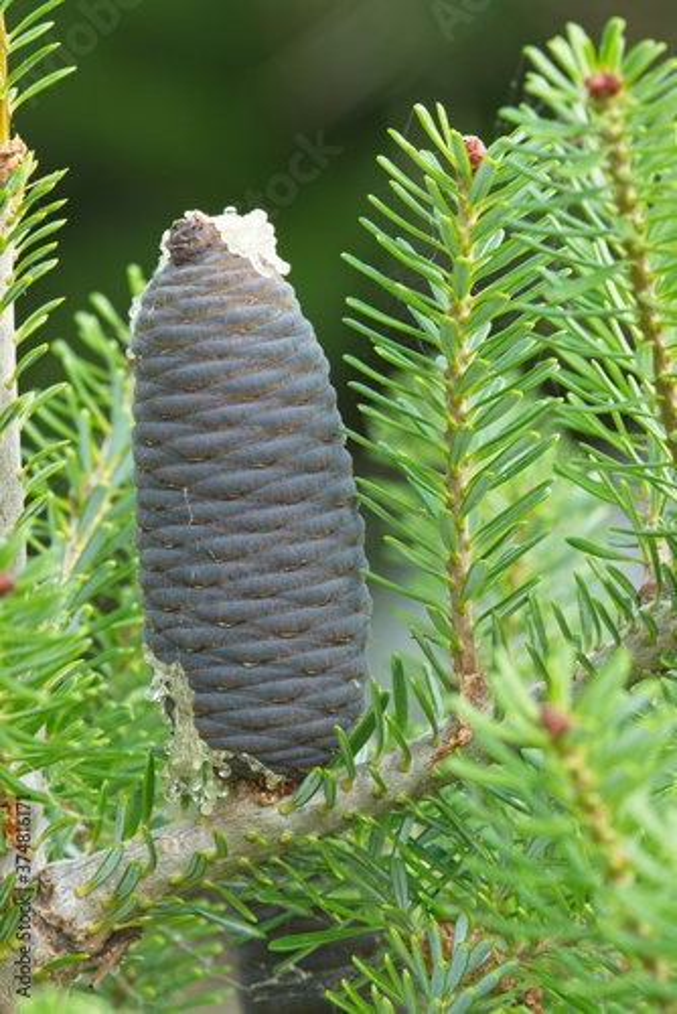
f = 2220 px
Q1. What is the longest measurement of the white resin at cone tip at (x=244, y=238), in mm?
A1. 14 mm.

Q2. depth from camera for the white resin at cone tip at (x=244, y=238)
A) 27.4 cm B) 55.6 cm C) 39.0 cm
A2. A

